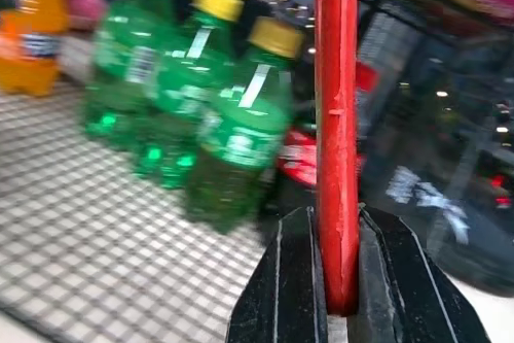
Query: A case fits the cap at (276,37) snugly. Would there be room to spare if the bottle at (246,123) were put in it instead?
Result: No.
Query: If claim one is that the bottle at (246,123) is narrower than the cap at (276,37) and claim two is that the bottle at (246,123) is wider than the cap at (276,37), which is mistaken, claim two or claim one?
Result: Claim one.
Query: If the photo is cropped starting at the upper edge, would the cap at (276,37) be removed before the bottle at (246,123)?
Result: Yes.
